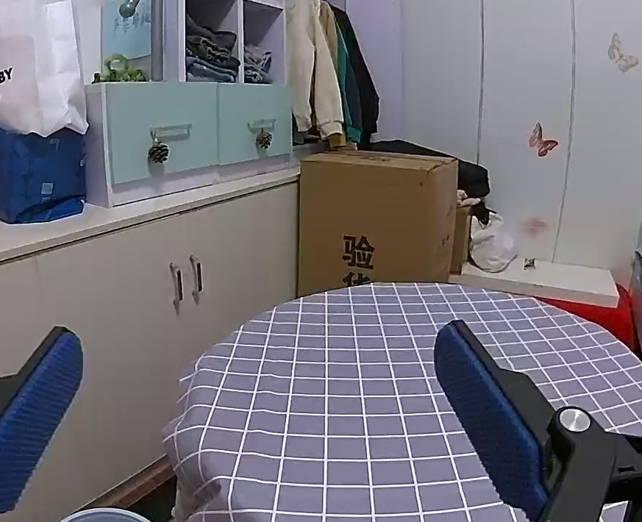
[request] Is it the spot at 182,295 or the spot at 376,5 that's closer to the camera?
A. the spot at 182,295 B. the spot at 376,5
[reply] A
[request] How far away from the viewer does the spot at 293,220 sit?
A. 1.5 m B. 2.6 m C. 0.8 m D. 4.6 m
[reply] A
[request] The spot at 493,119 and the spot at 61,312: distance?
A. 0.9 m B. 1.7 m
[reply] B
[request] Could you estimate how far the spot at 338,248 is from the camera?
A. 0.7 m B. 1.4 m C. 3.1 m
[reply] B
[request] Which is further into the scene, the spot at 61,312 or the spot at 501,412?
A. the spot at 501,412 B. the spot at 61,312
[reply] B
